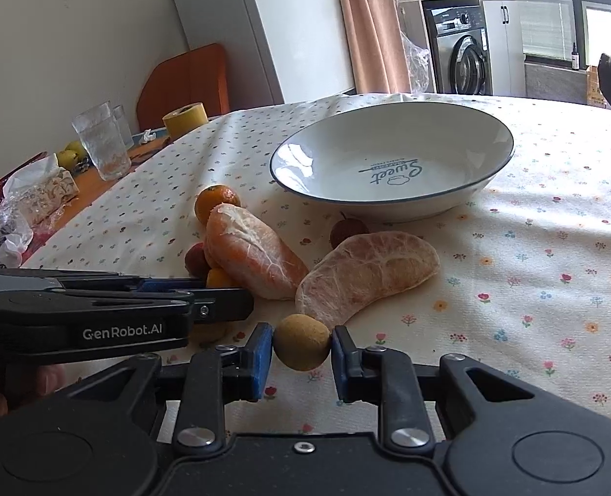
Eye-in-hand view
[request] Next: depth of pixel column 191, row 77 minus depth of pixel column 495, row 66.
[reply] approx. -626 mm
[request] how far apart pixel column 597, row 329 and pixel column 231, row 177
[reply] approx. 368 mm
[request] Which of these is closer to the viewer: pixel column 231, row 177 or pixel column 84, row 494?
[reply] pixel column 84, row 494
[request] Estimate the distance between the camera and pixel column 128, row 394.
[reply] approx. 68 mm
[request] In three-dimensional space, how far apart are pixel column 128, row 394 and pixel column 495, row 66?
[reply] approx. 2386 mm
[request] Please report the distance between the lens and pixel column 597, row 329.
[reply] approx. 140 mm
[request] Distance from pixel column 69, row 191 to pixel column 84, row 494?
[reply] approx. 637 mm
